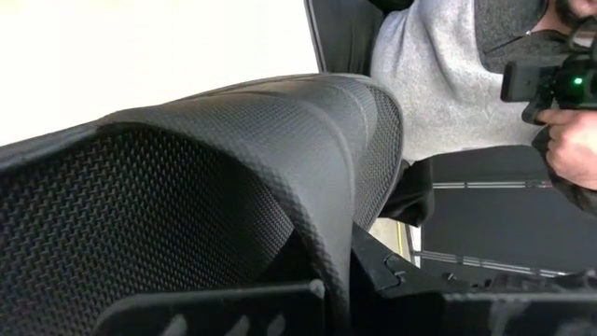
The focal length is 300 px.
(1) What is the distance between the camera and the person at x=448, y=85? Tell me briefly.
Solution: Measured from the camera, the person at x=448, y=85 is 0.751 m away.
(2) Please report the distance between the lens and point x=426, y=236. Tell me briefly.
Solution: Point x=426, y=236 lies at roughly 2.163 m from the camera.
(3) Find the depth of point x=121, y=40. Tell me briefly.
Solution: In this image, the depth of point x=121, y=40 is roughly 0.245 m.
